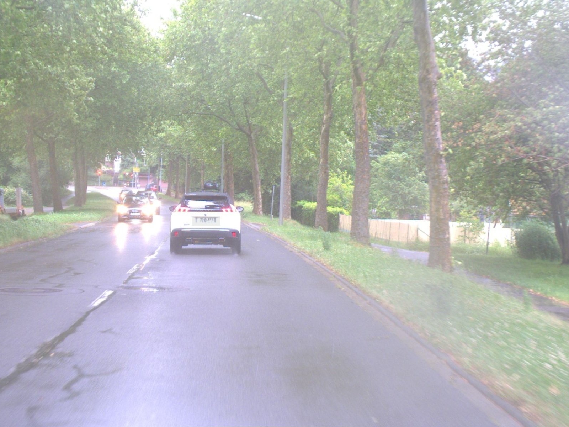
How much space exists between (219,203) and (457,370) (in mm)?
18503

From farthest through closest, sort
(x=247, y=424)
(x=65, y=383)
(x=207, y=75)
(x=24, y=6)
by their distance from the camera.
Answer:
1. (x=207, y=75)
2. (x=24, y=6)
3. (x=65, y=383)
4. (x=247, y=424)

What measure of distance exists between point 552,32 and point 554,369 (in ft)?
108

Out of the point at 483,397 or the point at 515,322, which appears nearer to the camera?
the point at 483,397

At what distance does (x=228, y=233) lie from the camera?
2897 centimetres

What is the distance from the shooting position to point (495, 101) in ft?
144

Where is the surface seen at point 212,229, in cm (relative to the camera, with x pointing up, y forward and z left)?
(-38, 2911, 173)

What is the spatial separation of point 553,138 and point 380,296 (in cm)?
1812

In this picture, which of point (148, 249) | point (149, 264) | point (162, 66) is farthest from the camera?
point (162, 66)

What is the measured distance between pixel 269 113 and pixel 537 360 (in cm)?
5889

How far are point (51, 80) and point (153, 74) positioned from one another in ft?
84.2

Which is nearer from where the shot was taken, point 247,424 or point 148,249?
point 247,424

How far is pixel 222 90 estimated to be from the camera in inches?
3022

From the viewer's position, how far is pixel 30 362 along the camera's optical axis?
10757 millimetres

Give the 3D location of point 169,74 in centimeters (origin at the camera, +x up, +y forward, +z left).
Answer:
(800, 7052, 669)

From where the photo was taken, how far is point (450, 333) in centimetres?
1275

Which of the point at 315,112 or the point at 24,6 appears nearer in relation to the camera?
the point at 24,6

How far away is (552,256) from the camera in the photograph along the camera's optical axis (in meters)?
54.6

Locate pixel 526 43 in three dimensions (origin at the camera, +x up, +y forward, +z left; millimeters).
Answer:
(5232, 38016, -7529)

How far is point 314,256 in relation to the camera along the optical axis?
30312 mm

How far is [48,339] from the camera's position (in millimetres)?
12452

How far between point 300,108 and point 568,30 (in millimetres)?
27216

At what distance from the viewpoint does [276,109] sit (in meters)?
68.3
